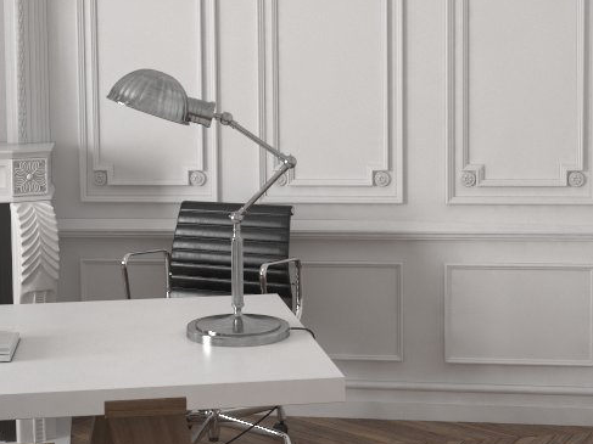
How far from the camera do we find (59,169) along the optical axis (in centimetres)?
450

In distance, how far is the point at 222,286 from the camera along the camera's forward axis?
4147mm

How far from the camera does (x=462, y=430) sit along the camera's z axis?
438 centimetres

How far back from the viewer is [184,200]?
4455 millimetres

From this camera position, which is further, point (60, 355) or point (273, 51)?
point (273, 51)

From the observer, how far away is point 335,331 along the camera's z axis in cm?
449

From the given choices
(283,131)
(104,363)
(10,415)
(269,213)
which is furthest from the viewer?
(283,131)

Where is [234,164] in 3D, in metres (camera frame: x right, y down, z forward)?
(-0.26, -0.24, 4.43)

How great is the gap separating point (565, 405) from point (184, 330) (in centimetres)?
212

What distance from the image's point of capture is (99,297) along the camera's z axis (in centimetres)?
455

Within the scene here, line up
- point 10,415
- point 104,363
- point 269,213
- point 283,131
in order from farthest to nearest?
point 283,131 > point 269,213 > point 104,363 > point 10,415

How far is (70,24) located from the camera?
4403 millimetres

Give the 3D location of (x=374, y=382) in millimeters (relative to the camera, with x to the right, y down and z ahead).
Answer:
(315, 653, 4489)

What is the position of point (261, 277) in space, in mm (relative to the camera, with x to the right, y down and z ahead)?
(-123, 191, 3729)

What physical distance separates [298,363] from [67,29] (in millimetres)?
2363

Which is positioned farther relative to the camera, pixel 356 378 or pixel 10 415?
pixel 356 378

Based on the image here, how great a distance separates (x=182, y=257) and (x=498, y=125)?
1357mm

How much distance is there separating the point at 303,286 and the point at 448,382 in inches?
27.6

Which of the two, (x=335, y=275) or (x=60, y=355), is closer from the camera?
(x=60, y=355)

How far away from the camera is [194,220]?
4.19 m

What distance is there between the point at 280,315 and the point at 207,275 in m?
1.15

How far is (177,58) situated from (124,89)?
1765mm

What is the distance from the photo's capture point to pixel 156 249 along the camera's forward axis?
4.14 meters
